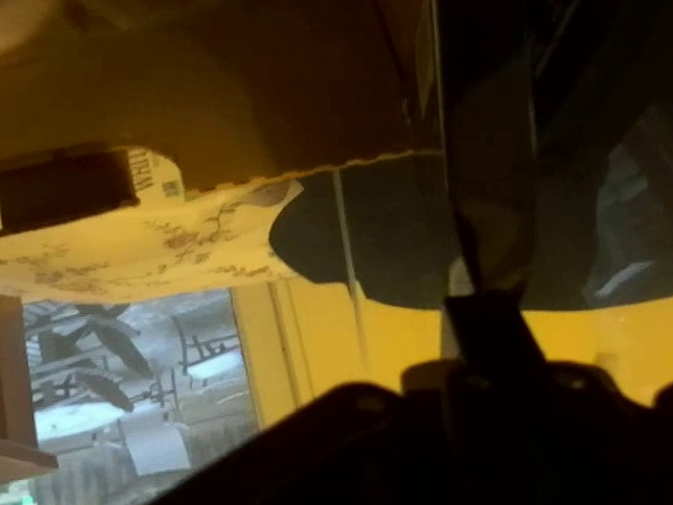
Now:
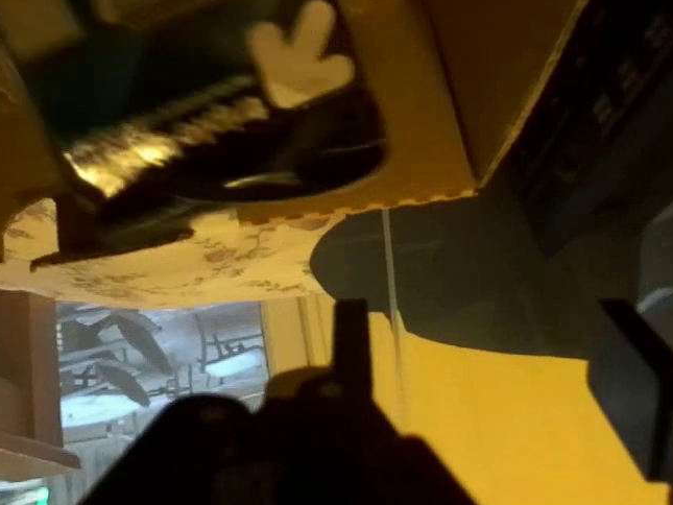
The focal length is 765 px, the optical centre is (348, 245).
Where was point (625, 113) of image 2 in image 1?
[555, 47]
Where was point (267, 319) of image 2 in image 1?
[239, 311]
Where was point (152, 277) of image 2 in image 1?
[114, 266]
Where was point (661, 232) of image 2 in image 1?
[605, 173]
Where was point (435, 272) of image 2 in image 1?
[391, 236]
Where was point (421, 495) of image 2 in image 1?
on the gripper
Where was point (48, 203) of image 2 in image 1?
out of view
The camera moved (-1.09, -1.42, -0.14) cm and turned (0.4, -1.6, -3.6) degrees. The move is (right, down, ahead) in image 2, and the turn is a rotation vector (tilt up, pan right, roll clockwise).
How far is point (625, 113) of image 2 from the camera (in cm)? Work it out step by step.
Same point in image 1: (555, 47)
Lens distortion: small
With the camera's turn undone = (555, 47) rotated by (-0.4, 1.6, 3.6) degrees = (590, 65)
Parallax in y = 65 - 113 = -48 px
Pixels from centre = 65 - 245 = -180 px
Depth = (focal length · move down - pixels from centre · move ahead) / parallax = (765 · (-1.42) - (-180) · (-0.14)) / (-48) = (-1086.3 - 25.2) / (-48) = -1111.5 / (-48) = 23.2 cm
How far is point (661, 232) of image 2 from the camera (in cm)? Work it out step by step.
Same point in image 1: (605, 173)
Lens distortion: small
With the camera's turn undone = (605, 173) rotated by (-0.4, 1.6, 3.6) degrees = (633, 195)
Parallax in y = 195 - 232 = -37 px
Pixels from centre = 195 - 245 = -50 px
Depth = (focal length · move down - pixels from centre · move ahead) / parallax = (765 · (-1.42) - (-50) · (-0.14)) / (-37) = (-1086.3 - 7) / (-37) = -1093.3 / (-37) = 29.5 cm
